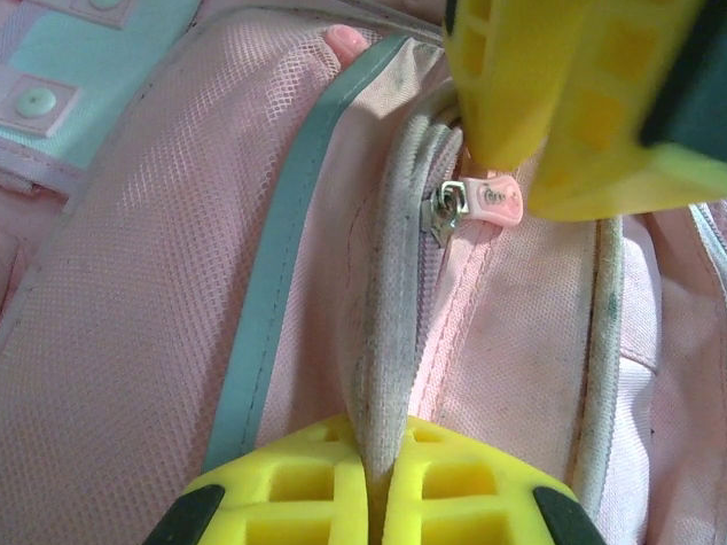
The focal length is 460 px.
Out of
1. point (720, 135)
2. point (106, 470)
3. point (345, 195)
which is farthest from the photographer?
point (345, 195)

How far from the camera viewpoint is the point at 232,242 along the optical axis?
0.376 ft

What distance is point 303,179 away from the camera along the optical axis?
0.397 ft

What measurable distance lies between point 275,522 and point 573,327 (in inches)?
3.28

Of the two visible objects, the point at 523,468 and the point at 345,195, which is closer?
the point at 523,468

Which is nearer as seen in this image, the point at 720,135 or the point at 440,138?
the point at 720,135

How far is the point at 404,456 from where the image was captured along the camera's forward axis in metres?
0.074

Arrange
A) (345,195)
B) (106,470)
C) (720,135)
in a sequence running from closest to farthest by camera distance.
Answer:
(720,135)
(106,470)
(345,195)

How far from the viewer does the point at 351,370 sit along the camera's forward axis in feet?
0.282

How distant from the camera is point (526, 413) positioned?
10.5 cm

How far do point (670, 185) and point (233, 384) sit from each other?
0.301 ft

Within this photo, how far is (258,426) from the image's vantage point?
3.80 inches

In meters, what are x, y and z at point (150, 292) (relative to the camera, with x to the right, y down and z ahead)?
(-0.053, 0.005, 0.111)

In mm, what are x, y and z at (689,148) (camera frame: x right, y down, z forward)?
(49, -19, 69)

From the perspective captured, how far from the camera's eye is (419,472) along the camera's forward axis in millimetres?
70

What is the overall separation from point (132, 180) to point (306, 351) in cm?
7.3

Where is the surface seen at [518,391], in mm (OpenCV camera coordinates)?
(37, 28, 107)

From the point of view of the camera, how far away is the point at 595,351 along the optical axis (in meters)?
0.106

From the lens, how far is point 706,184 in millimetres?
75

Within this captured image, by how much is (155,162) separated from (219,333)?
0.059 metres

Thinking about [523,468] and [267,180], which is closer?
[523,468]

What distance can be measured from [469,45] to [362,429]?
9.1cm

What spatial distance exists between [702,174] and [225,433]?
100mm
